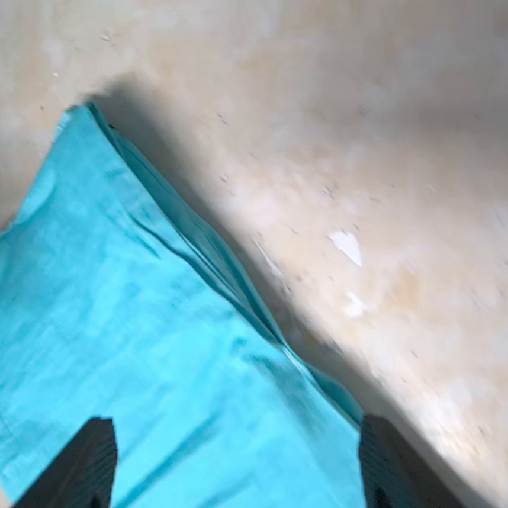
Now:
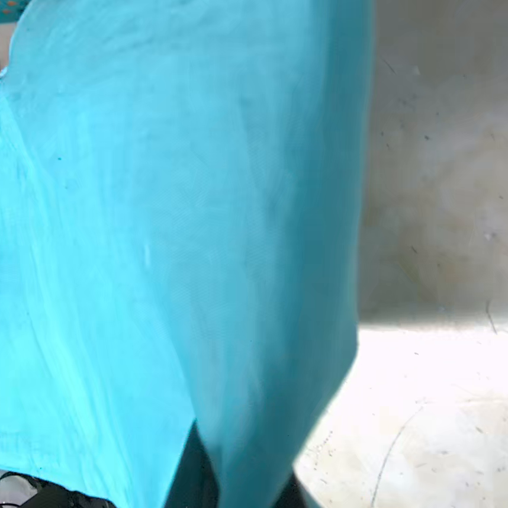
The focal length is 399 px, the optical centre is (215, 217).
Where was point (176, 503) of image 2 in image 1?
on the gripper
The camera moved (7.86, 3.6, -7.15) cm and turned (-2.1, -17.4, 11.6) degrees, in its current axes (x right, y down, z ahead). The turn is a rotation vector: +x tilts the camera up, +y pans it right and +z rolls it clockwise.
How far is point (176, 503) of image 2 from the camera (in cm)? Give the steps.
Match in image 1: it moves with the camera, so can't triangulate
Estimated depth ≈ 6.8 cm
